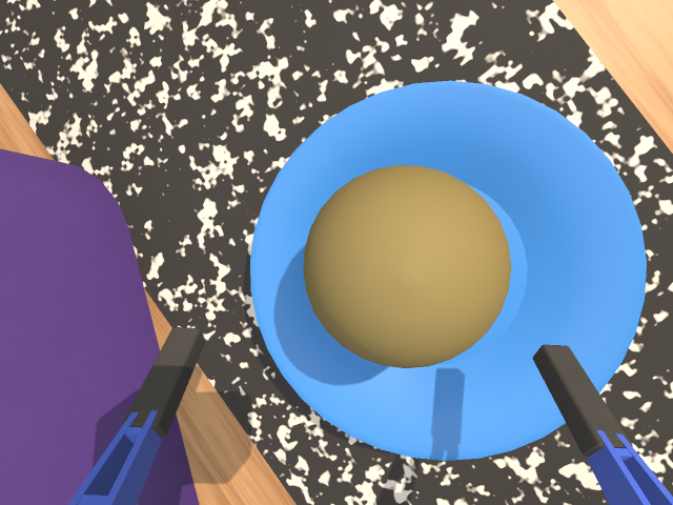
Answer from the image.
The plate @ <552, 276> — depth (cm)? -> 12.9 cm
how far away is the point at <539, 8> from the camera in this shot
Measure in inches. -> 5.1 in
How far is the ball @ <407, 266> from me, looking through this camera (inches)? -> 2.9 in
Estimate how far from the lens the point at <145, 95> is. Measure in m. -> 0.159 m
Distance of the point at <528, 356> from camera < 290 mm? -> Yes
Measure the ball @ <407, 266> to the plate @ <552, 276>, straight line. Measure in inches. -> 3.6 in
